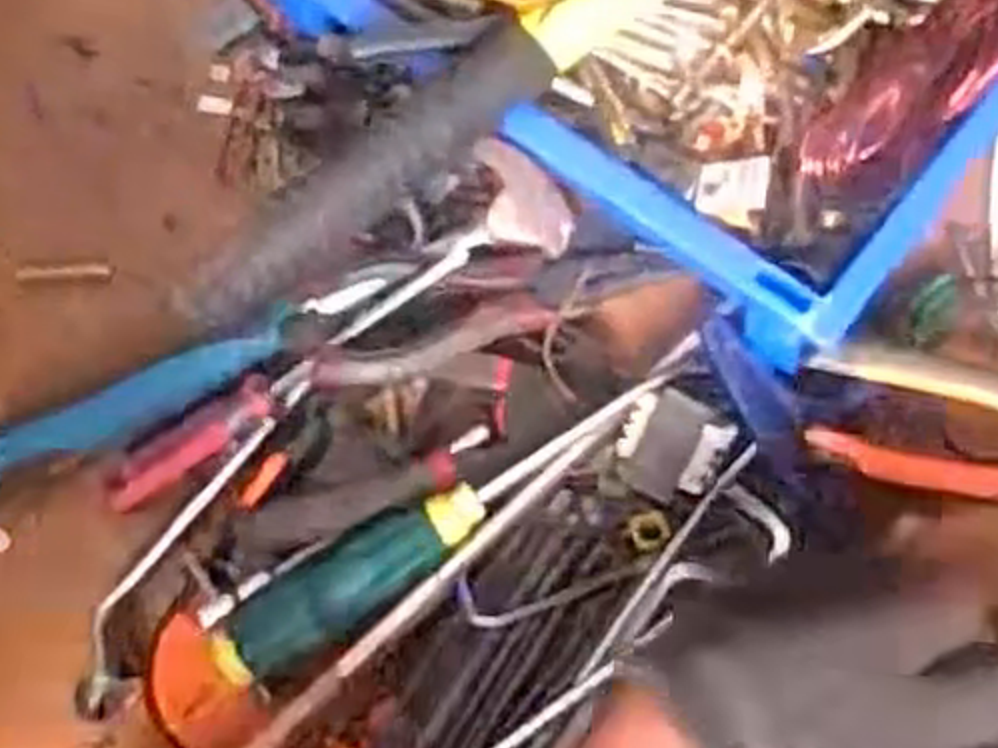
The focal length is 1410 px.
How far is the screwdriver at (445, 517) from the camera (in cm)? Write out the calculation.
Edge pixels: (228, 668), (662, 378)
True span across the line of sight ~ 20.9 cm
Span in pixels = sqrt((662 - 228)**2 + (668 - 378)**2) = 522 px
Depth = focal length * true span / span in pixels = 1410 * 20.9 / 522 = 56.5 cm
